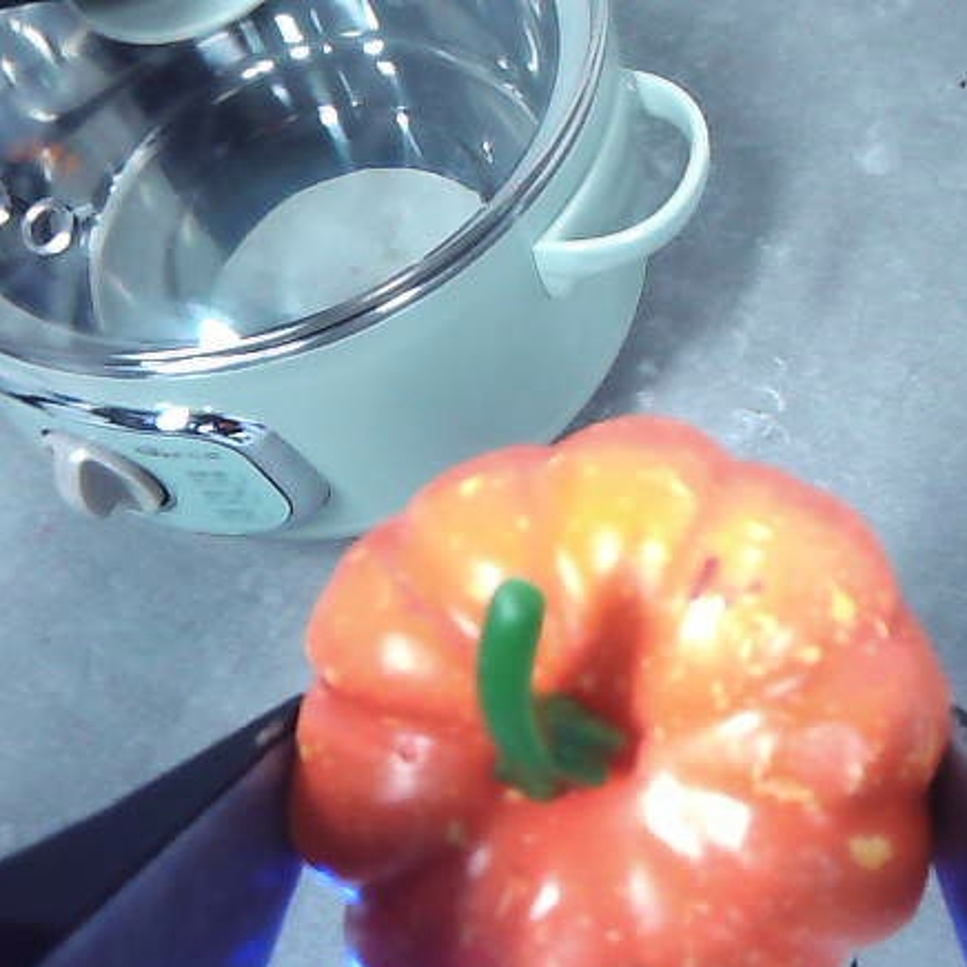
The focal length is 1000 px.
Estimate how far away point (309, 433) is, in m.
0.30
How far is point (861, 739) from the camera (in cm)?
9.4
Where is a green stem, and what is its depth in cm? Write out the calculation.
Pixel: (553, 744)
Edges: (485, 623), (576, 783)
Apparent size = sqrt((576 - 485)^2 + (783 - 623)^2) = 184 px
Real size: about 1.8 cm
Depth = focal length * real size / apparent size = 1000 * 1.8 / 184 = 9.8 cm
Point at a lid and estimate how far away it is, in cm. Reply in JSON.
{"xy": [194, 205], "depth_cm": 43.2}
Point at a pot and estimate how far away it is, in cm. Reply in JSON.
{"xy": [302, 256], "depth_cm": 44.3}
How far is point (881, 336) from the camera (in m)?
0.41
